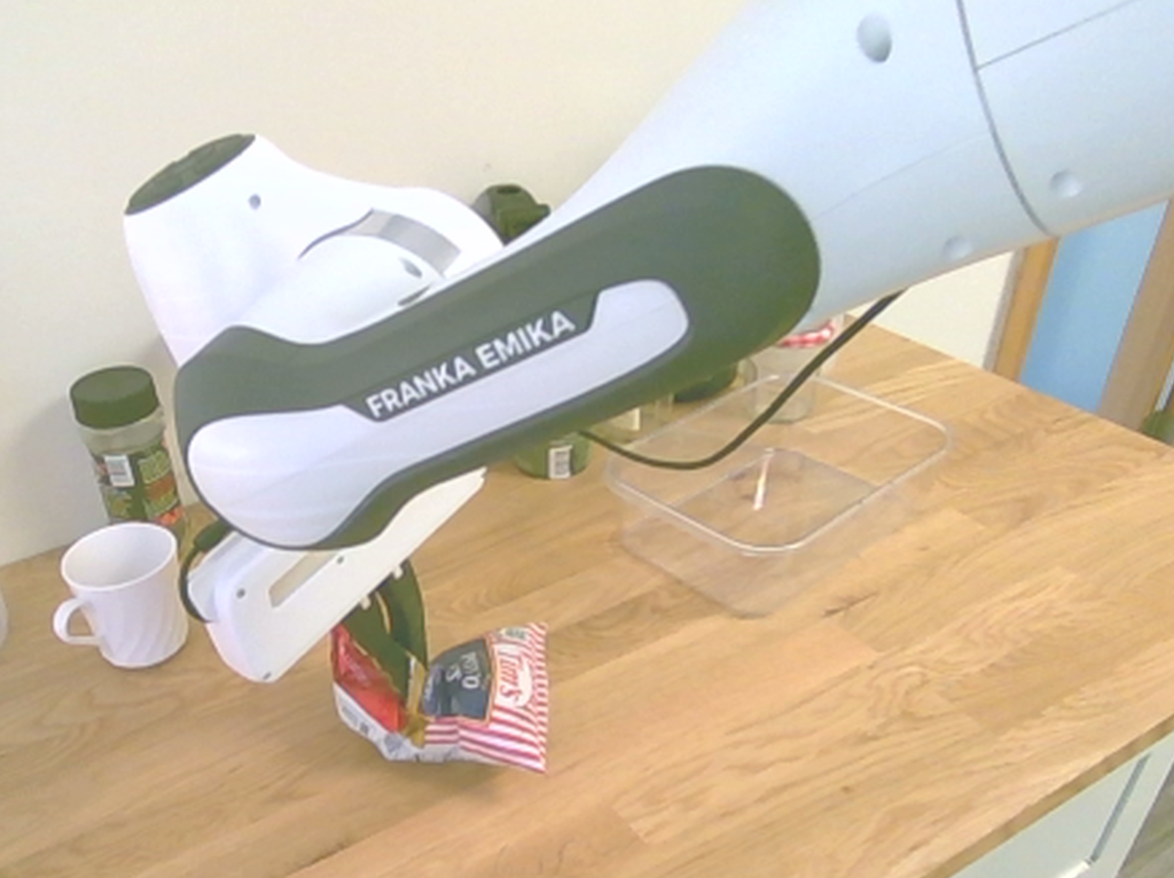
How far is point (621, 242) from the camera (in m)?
0.30
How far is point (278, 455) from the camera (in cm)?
38.8
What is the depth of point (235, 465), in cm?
39.7
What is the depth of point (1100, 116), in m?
0.26
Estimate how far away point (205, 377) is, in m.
0.40
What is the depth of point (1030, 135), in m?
0.27
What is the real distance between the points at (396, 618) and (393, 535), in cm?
7.4
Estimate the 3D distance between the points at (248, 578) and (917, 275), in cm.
35.0
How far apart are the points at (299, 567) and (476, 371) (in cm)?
26.2
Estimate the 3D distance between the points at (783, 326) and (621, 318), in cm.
4.6
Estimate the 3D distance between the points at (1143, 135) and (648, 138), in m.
0.12
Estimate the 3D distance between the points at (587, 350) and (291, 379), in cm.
10.9
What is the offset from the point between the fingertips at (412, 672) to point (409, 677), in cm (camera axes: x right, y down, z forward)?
-0.1, 0.2, -1.7
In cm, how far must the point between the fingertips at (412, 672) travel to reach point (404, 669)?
2.4
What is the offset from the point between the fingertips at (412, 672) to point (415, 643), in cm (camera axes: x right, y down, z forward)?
0.2, -2.1, -2.2
